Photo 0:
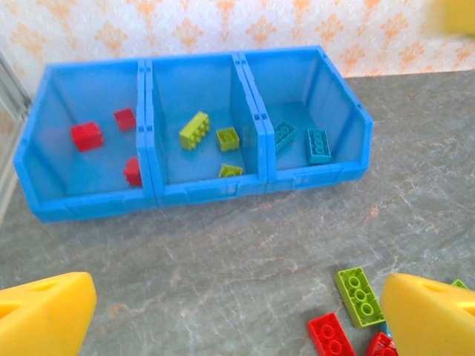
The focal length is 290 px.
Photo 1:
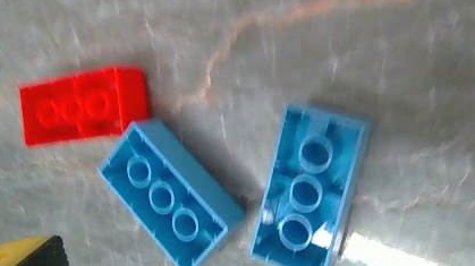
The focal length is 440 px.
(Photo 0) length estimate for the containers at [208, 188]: 0.455 meters.
